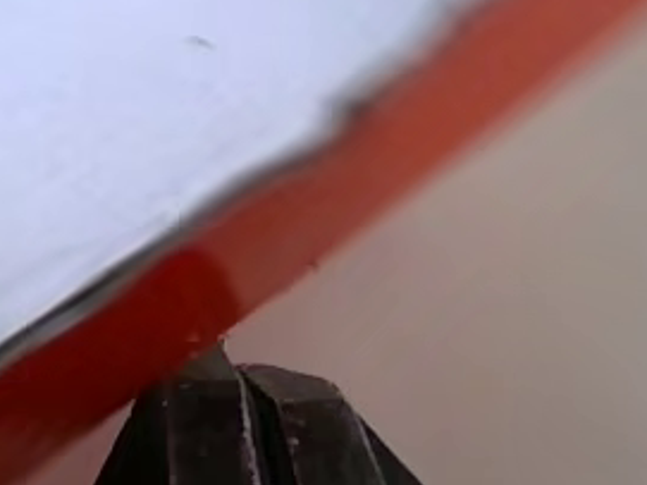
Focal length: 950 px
Input: What is the depth value of point x=349, y=445? No need to be exact.
Output: about 3 inches
Input: Tell me the distance from the viewpoint to point x=282, y=455. No need to be exact.
Output: about 3 inches
Input: How far off is point x=206, y=438 from whoever took this picture? No need to be exact.
Output: about 3 inches
Input: depth from camera for point x=280, y=407
No need to be exact.
Output: about 3 inches
